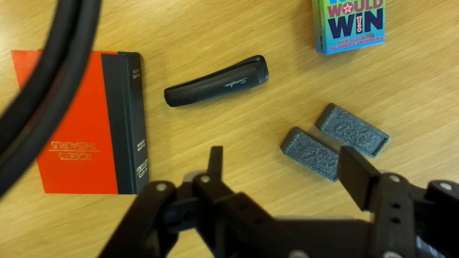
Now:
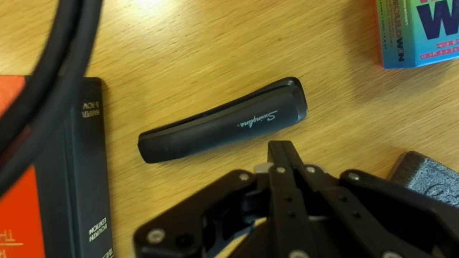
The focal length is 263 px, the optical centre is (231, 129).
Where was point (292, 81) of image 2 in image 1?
[259, 58]
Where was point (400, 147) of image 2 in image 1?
[325, 100]
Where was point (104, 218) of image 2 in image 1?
[143, 140]
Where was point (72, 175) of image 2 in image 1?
[129, 112]
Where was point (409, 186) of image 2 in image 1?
[325, 123]
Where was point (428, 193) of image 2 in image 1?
[336, 128]
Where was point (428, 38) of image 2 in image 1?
[333, 37]
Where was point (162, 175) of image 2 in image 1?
[178, 114]
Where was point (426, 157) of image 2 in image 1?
[336, 106]
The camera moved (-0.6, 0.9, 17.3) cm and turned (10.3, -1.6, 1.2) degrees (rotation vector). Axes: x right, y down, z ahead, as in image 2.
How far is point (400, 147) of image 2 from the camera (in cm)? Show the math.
Same point in image 1: (325, 100)
Lens distortion: small
Without the rotation = (325, 100) rotated by (-10.3, 1.6, -1.2) degrees = (333, 145)
Parallax in x = 333 - 400 = -67 px
Pixels from centre = 333 - 231 = 102 px
Depth = (focal length · move right - pixels from centre · move ahead) / parallax = (263 · (-0.6) - 102 · 17.3) / (-67) = (-157.8 - 1764.6) / (-67) = -1922.4 / (-67) = 28.7 cm
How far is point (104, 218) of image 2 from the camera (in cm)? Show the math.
Same point in image 1: (143, 140)
Lens distortion: small
Without the rotation = (143, 140) rotated by (-10.3, 1.6, -1.2) degrees = (150, 190)
Parallax in x = 150 - 104 = 46 px
Pixels from centre = 150 - 231 = -81 px
Depth = (focal length · move right - pixels from centre · move ahead) / parallax = (263 · (-0.6) - (-81) · 17.3) / 46 = (-157.8 - (-1401.3)) / 46 = 1243.5 / 46 = 27.0 cm
